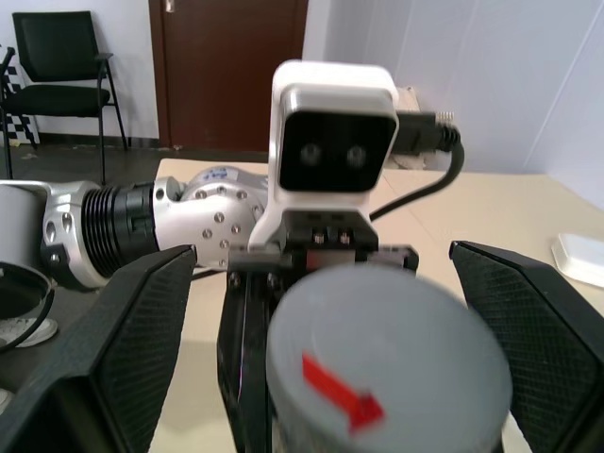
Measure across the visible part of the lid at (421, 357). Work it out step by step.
Physical size ~ 4.8 cm
Opposite edges: (266, 357), (505, 357)
Size in pixels = 505 - 266 = 239 px
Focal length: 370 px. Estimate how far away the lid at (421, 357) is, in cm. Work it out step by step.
Distance = focal length * physical size / size in pixels = 370 * 4.8 / 239 = 7.4 cm
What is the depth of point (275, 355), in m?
0.072
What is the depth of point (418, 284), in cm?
9.2
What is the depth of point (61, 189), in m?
0.221
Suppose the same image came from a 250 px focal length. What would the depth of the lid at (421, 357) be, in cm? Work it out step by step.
Distance = focal length * physical size / size in pixels = 250 * 4.8 / 239 = 5.0 cm
